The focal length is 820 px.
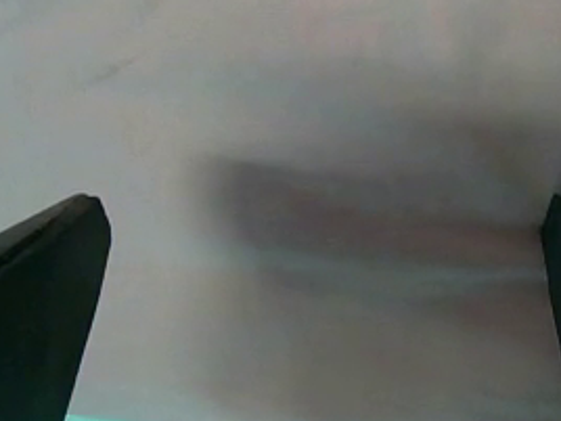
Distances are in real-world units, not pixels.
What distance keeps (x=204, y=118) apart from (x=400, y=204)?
4.6cm

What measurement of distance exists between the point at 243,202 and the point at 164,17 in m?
0.043

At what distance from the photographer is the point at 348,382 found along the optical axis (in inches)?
7.46

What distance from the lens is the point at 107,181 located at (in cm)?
19.9

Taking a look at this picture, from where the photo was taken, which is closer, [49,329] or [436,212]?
[49,329]

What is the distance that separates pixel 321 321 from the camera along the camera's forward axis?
18.5 cm

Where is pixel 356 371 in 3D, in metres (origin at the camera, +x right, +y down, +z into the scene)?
(0.017, 0.036, 0.186)

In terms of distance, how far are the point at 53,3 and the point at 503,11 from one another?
0.334ft

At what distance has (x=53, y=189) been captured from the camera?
21.0 centimetres

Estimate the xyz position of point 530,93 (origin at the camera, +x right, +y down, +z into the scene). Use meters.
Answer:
(0.043, -0.020, 0.137)

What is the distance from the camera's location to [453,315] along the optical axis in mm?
166

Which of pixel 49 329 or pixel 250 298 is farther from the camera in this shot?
pixel 250 298

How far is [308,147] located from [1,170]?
9.2 cm

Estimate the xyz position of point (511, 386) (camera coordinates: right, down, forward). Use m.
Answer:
(0.047, 0.036, 0.167)

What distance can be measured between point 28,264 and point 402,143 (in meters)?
0.071

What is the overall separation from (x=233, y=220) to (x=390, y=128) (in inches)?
1.84

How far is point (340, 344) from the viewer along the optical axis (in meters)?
0.185

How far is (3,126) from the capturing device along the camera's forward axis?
20.9cm

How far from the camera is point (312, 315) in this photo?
185mm

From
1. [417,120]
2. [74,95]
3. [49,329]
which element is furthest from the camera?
[74,95]

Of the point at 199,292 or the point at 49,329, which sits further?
the point at 199,292

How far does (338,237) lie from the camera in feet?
0.565

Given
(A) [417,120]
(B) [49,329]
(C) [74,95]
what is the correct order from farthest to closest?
(C) [74,95], (A) [417,120], (B) [49,329]
